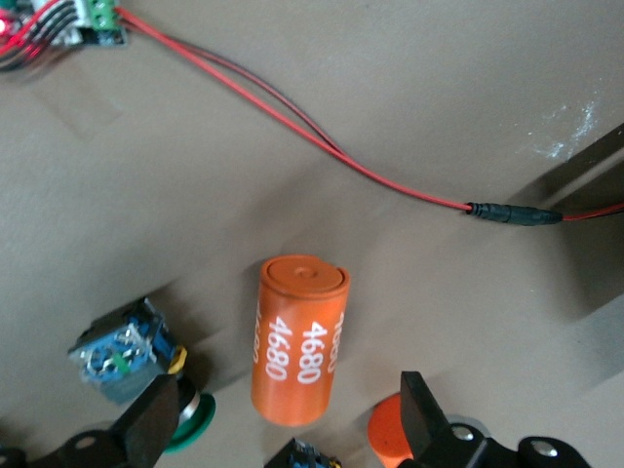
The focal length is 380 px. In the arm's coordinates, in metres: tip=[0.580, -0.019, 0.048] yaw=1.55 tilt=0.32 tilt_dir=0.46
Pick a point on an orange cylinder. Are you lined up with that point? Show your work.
Orange cylinder: pixel (298, 341)
Spot straight below the gripper: (288, 358)
Error right in the image: about 0.005 m
Error up in the image: about 0.009 m
Image right, in the arm's axes = (cos(yaw), sin(yaw)) = (cos(1.55), sin(1.55)) = (0.021, 1.000)
Image up, in the arm's axes = (-sin(yaw), cos(yaw)) = (-1.000, 0.021)
Move = error right * image right + error up * image up = 0.005 * (0.021, 1.000) + 0.009 * (-1.000, 0.021) = (-0.009, 0.005) m
Goal = tip + move = (0.580, -0.019) + (-0.009, 0.005) = (0.571, -0.014) m
Length of the move = sqrt((-0.009)^2 + 0.005^2) = 0.010 m
Lined up (within 0.02 m)? 0.010 < 0.02, so yes
